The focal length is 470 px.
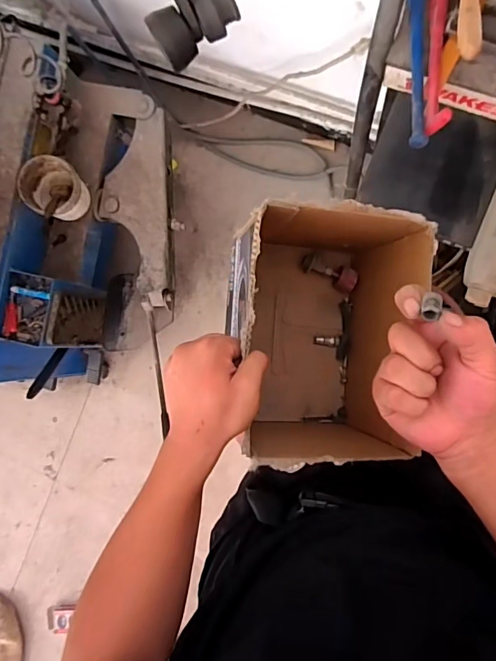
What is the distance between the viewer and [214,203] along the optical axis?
146.2cm

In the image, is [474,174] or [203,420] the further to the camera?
[474,174]

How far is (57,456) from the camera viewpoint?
1453 mm

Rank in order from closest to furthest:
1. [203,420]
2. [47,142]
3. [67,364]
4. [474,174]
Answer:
[203,420] → [474,174] → [47,142] → [67,364]

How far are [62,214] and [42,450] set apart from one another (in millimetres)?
789

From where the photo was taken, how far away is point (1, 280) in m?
1.023

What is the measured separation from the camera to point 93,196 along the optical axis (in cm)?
114.2

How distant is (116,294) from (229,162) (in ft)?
1.757

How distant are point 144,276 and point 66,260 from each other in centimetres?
18.1

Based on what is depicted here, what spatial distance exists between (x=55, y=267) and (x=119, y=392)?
1.543 ft

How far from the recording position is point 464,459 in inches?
14.35

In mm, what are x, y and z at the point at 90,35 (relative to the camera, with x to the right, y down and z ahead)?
(-426, -800, 1325)

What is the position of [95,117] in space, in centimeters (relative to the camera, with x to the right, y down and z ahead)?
(-35.3, -49.3, 112.6)

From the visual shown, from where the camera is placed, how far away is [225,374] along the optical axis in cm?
41.4

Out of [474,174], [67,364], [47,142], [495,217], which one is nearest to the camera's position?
[495,217]

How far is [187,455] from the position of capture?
0.412 m

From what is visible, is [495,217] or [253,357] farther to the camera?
[495,217]

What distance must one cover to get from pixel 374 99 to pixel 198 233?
34.80 inches

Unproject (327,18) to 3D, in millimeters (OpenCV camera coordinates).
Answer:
(180, -703, 1073)

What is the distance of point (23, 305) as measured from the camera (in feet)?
3.470

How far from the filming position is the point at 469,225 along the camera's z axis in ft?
2.795

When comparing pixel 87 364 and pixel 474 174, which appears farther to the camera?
pixel 87 364

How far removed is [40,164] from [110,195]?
16.1cm
